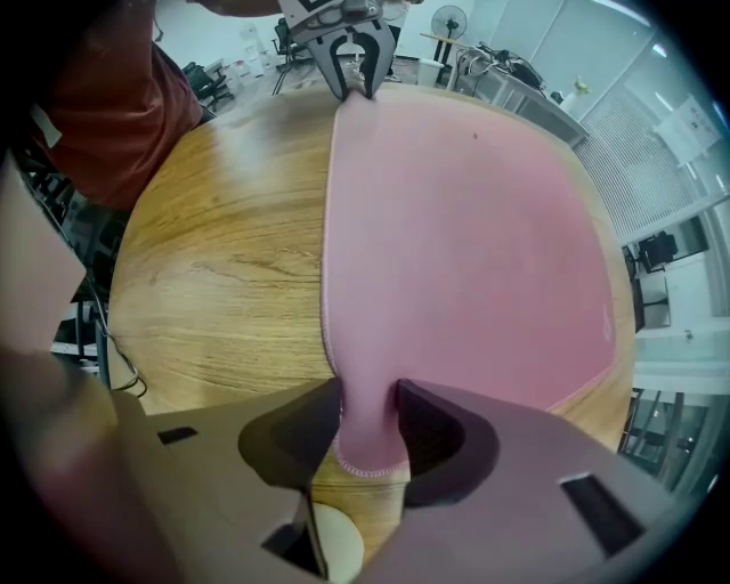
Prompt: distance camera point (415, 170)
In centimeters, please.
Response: 13.4 cm

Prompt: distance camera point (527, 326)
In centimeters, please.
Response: 11.6 cm

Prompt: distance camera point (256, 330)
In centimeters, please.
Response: 13.3 cm

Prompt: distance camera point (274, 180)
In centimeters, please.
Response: 16.1 cm

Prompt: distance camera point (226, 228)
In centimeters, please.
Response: 15.1 cm

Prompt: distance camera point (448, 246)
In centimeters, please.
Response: 12.7 cm

